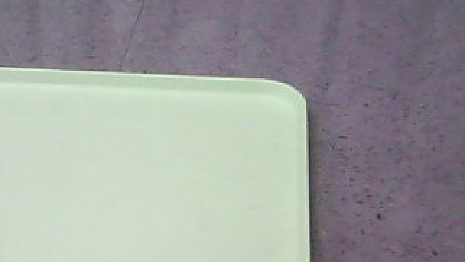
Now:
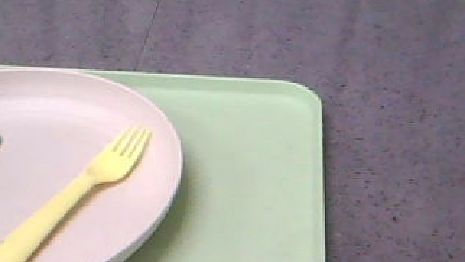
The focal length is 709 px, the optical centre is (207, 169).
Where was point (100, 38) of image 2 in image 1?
[84, 39]
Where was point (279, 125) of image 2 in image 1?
[264, 124]
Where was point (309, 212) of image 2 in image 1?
[294, 210]
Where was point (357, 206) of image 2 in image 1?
[342, 204]
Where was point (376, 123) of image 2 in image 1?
[360, 122]
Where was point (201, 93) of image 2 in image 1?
[186, 93]
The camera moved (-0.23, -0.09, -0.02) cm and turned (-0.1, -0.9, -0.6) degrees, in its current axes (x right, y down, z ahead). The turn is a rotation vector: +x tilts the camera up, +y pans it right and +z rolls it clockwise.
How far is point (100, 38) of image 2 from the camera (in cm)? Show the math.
Same point in image 1: (84, 39)
Lens distortion: small
With the camera's turn undone = (84, 39) rotated by (0.1, 0.9, 0.6) degrees = (97, 37)
Parallax in x = 97 - 100 = -3 px, too small to triangulate
Depth by eye: about 62.5 cm
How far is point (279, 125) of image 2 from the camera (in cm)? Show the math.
Same point in image 1: (264, 124)
Lens distortion: small
With the camera's turn undone = (264, 124) rotated by (0.1, 0.9, 0.6) degrees = (276, 123)
Parallax in x = 276 - 279 = -3 px, too small to triangulate
Depth by eye: about 50.7 cm
